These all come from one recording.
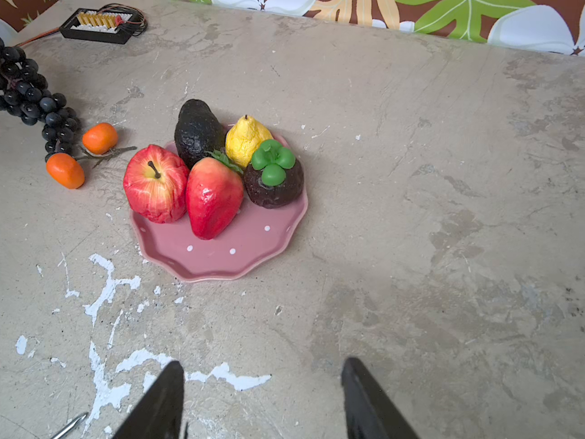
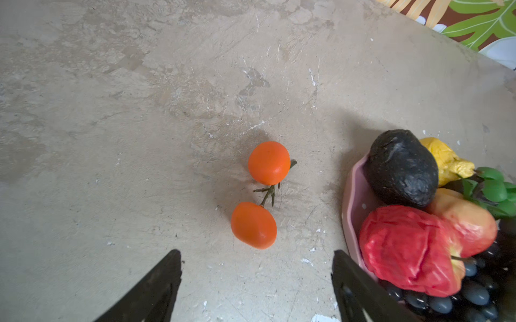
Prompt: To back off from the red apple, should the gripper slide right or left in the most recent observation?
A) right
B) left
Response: B) left

